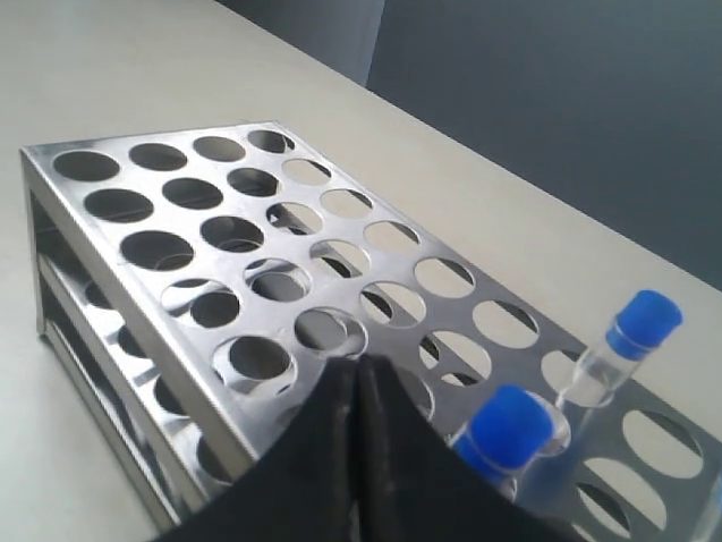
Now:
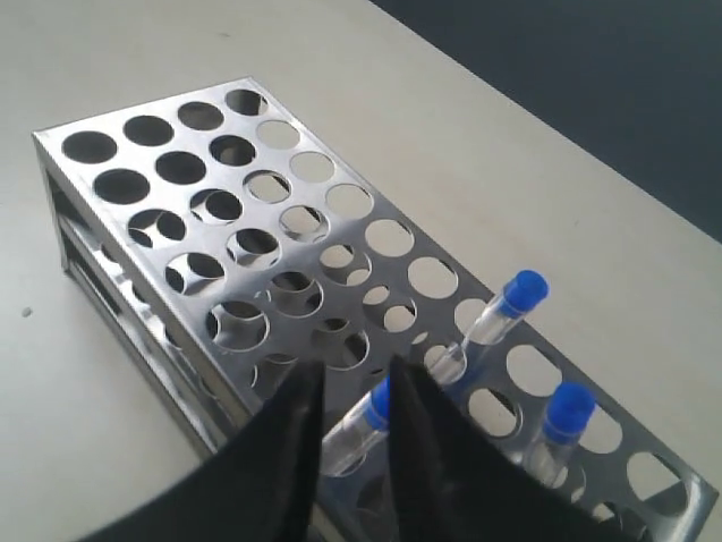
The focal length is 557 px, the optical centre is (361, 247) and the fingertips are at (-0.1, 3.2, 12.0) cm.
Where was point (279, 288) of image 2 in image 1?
[308, 333]
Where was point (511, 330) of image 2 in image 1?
[621, 388]
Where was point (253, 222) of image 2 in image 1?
[277, 252]
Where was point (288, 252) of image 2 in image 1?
[321, 286]
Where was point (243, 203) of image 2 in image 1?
[265, 232]
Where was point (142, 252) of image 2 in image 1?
[146, 285]
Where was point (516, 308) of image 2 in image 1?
[638, 343]
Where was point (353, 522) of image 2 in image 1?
out of view
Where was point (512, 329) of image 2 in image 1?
[622, 387]
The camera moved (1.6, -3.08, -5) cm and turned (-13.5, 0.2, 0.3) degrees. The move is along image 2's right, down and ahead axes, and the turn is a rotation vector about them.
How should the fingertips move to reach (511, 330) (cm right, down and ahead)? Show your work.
In image 1: (621, 388)
Lens distortion: small
Without the rotation = (621, 388) rotated by (13.5, -0.2, -0.3) degrees = (611, 252)
Disparity in x = 611 − 511 = 100 px
Pixels from centre = 611 − 361 = 250 px
Depth = (focal length × move right − pixels from centre × move ahead) / disparity = (557 × 1.6 − 250 × (-5)) / 100 = (891.2 − (-1250)) / 100 = 2141.2 / 100 = 21.4 cm
Right of the camera = (x − centre x) × depth / focal length = (511 − 361) × 21.4 / 557 = 5.8 cm
Down from the camera = (y − centre y) × depth / focal length = (330 − 247) × 21.4 / 557 = 3.2 cm
Offset = (right, down, depth) − fingertips = (5.8, 3.2, 21.4) − (-0.1, 3.2, 12.0) = (5.9, 0.0, 9.4) cm
Is that point where the fingertips would close? no
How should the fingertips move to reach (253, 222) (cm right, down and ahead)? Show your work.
In image 1: (277, 252)
Lens distortion: small
Without the rotation = (277, 252) rotated by (13.5, -0.2, -0.3) degrees = (272, 119)
Disparity in y = 119 − 222 = -103 px
Pixels from centre = 119 − 247 = -128 px
Depth = (focal length × move down − pixels from centre × move ahead) / disparity = (557 × (-3.08) − (-128) × (-5)) / (-103) = (-1715.56 − 640) / (-103) = -2355.56 / (-103) = 22.9 cm
Right of the camera = (x − centre x) × depth / focal length = (253 − 361) × 22.9 / 557 = -4.4 cm
Down from the camera = (y − centre y) × depth / focal length = (222 − 247) × 22.9 / 557 = -1.0 cm
Offset = (right, down, depth) − fingertips = (-4.4, -1.0, 22.9) − (-0.1, 3.2, 12.0) = (-4.3, -4.2, 10.9) cm
Is that point where the fingertips would close? no
